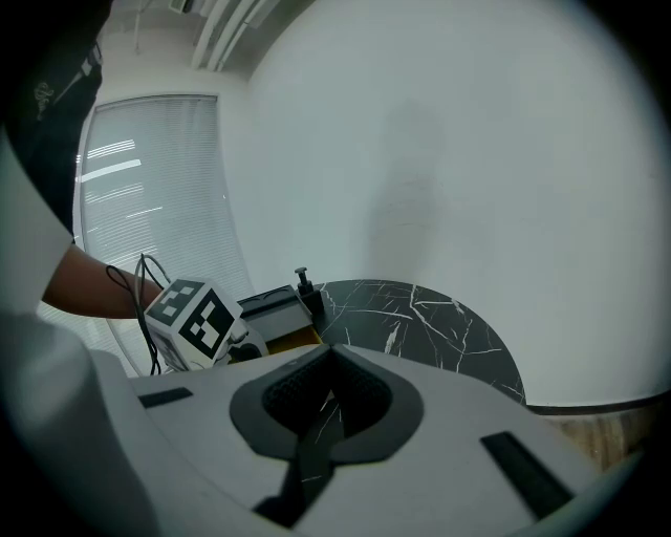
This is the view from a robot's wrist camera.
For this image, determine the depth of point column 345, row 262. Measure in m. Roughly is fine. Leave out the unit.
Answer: 0.77
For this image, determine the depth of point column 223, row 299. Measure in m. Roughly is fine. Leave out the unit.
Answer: 0.14
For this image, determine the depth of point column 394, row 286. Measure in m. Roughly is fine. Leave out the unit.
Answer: 0.52
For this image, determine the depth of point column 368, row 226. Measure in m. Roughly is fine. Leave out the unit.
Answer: 0.65
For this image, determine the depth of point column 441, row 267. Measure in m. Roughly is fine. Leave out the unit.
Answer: 0.50
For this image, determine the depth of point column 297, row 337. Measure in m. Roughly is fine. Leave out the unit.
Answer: 0.29
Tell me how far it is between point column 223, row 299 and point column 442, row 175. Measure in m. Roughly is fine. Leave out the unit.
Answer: 0.63
